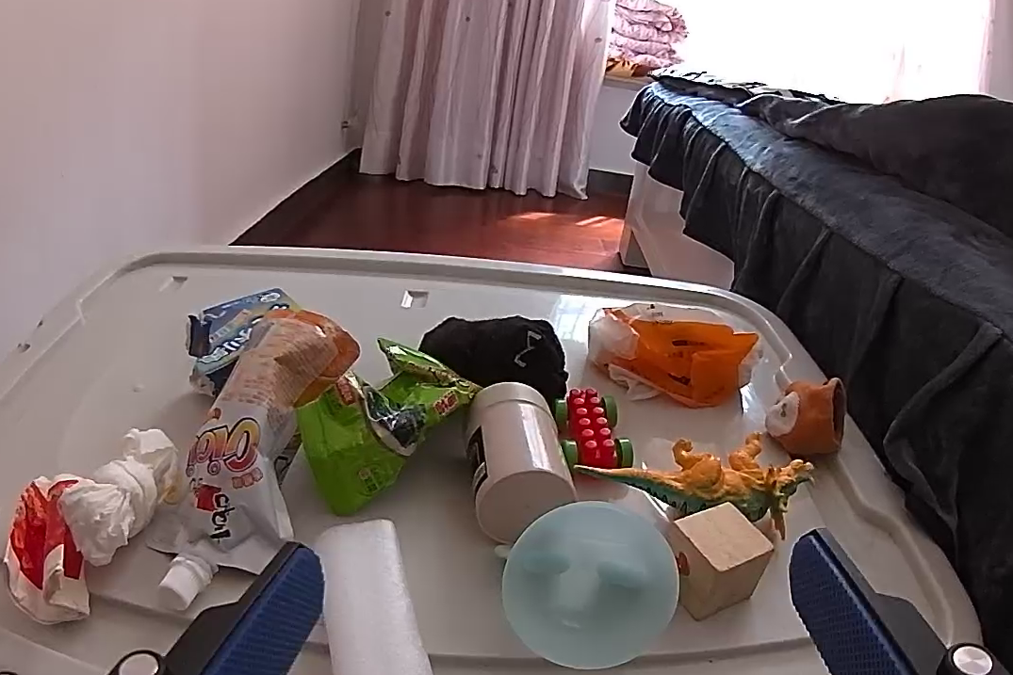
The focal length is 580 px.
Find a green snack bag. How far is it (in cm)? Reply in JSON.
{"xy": [374, 437], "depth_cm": 25.5}
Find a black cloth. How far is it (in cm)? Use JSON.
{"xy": [499, 349], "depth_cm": 34.5}
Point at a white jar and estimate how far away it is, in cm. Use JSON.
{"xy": [517, 459], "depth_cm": 25.5}
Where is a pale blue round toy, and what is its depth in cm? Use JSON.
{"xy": [588, 595], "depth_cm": 19.3}
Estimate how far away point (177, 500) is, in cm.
22.3
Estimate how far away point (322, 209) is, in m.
1.613
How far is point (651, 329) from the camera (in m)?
0.385
